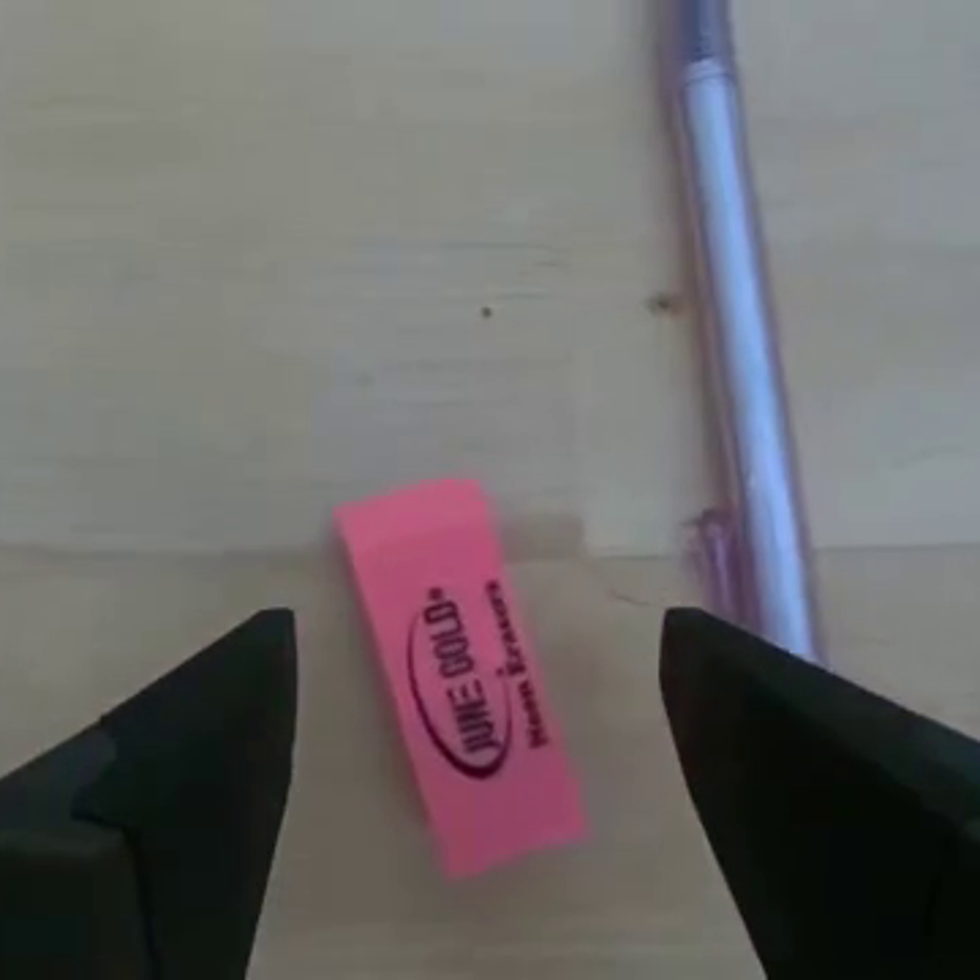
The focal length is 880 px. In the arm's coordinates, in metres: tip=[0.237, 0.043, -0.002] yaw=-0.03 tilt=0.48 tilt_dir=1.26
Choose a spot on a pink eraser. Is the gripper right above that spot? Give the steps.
Pink eraser: pixel (480, 720)
Going straight down, the gripper lands at: (476, 649)
Error right in the picture ≈ 0.000 m
Error up in the picture ≈ -0.009 m
Picture right, in the arm's axes = (cos(yaw), sin(yaw)) = (cos(-0.03), sin(-0.03)) = (1.000, -0.030)
Picture up, in the arm's axes = (-sin(yaw), cos(yaw)) = (0.030, 1.000)
Move = error right * picture right + error up * picture up = 0.000 * (1.000, -0.030) + (-0.009) * (0.030, 1.000) = (0.000, -0.009) m
Goal = tip + move = (0.237, 0.043) + (0.000, -0.009) = (0.237, 0.034) m
Distance to move = sqrt(0.000^2 + (-0.009)^2) = 0.009 m
Lined up (within 0.02 m)? 0.009 < 0.02, so yes
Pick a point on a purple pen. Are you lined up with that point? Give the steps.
Purple pen: pixel (739, 357)
Going straight down, the gripper lands at: (476, 649)
Error right in the picture ≈ 0.040 m
Error up in the picture ≈ 0.040 m
Picture right, in the arm's axes = (cos(yaw), sin(yaw)) = (cos(-0.03), sin(-0.03)) = (1.000, -0.030)
Picture up, in the arm's axes = (-sin(yaw), cos(yaw)) = (0.030, 1.000)
Move = error right * picture right + error up * picture up = 0.040 * (1.000, -0.030) + 0.040 * (0.030, 1.000) = (0.041, 0.039) m
Goal = tip + move = (0.237, 0.043) + (0.041, 0.039) = (0.278, 0.082) m
Distance to move = sqrt(0.041^2 + 0.039^2) = 0.057 m
Lined up (within 0.02 m)? 0.057 >= 0.02, so no
